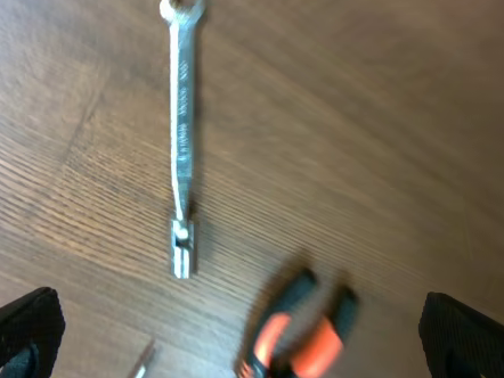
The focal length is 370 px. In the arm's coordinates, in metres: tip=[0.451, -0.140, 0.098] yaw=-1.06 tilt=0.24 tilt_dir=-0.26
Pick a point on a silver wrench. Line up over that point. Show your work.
Silver wrench: pixel (181, 16)
Spot straight below the gripper: (206, 181)
Gap right in the picture ≈ -0.011 m
Gap up in the picture ≈ 0.086 m
Picture right, in the arm's axes = (cos(yaw), sin(yaw)) = (cos(-1.06), sin(-1.06)) = (0.489, -0.872)
Picture up, in the arm's axes = (-sin(yaw), cos(yaw)) = (0.872, 0.489)
Move = gap right · picture right + gap up · picture up = -0.011 · (0.489, -0.872) + 0.086 · (0.872, 0.489) = (0.070, 0.052) m
New position = tip + move = (0.451, -0.140) + (0.070, 0.052) = (0.521, -0.088) m
Distance to move = √(0.070² + 0.052²) = 0.087 m
Lined up to begin with (within 0.02 m)? 0.087 ≥ 0.02, so no
